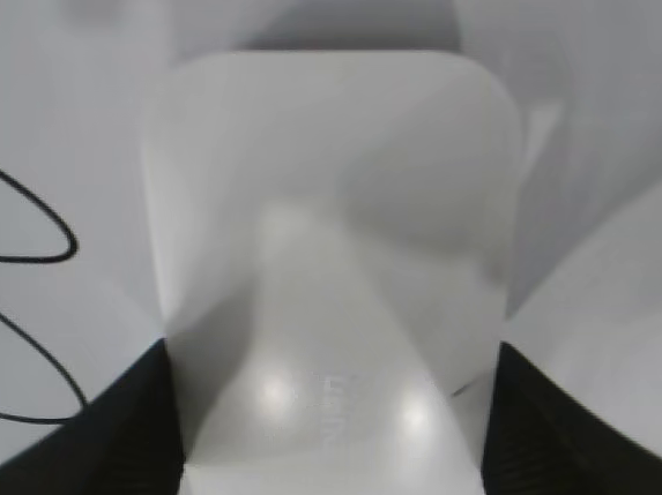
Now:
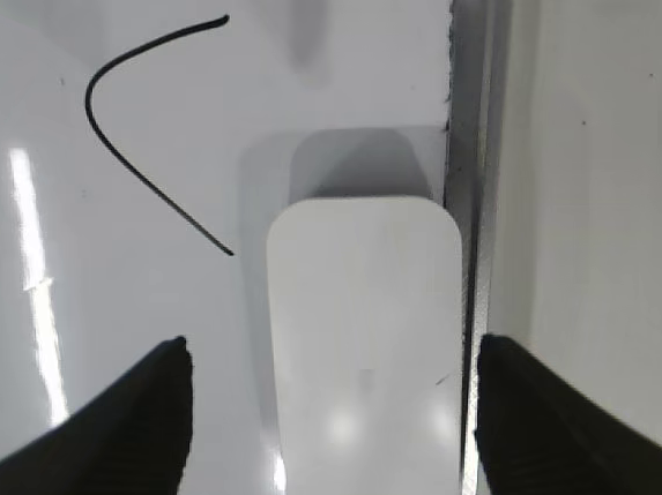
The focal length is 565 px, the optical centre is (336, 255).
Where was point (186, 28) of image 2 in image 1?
out of view
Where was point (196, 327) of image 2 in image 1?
out of view
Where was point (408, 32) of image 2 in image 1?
out of view
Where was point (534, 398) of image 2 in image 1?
on the gripper
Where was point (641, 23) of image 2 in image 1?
out of view
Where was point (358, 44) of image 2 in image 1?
out of view
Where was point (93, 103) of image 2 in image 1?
out of view
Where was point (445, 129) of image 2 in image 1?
out of view
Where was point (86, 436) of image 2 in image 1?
on the gripper
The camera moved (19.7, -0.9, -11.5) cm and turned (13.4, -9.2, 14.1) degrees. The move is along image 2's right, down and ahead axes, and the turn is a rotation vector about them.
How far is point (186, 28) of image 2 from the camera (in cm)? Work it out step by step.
Same point in image 1: out of view, so can't triangulate
Depth by eye ≈ 18.8 cm
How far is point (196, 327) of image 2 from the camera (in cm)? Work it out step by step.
Same point in image 1: out of view, so can't triangulate
Depth by eye ≈ 22.2 cm
